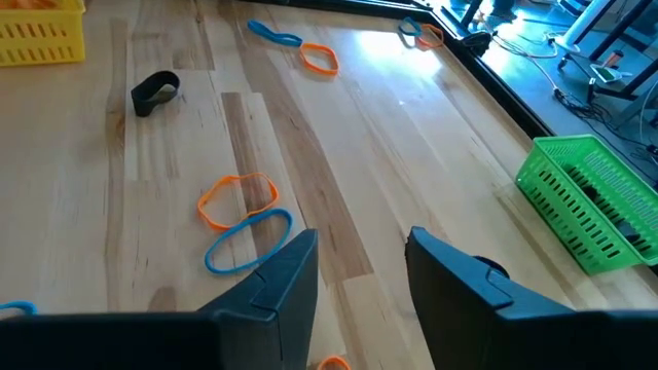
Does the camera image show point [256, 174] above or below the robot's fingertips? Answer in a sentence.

In the camera image, point [256, 174] is above the robot's fingertips.

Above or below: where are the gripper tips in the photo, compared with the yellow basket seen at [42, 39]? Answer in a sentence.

In the photo, the gripper tips are below the yellow basket seen at [42, 39].

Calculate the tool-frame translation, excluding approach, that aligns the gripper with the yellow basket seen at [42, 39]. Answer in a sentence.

Centering the claw on the yellow basket seen at [42, 39] means moving it 26.9 cm to the left and 7.3 cm up.

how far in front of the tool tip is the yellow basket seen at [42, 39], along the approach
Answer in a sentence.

Looking down the gripper's axis, the fingertips are behind the yellow basket seen at [42, 39] by 22.0 cm.

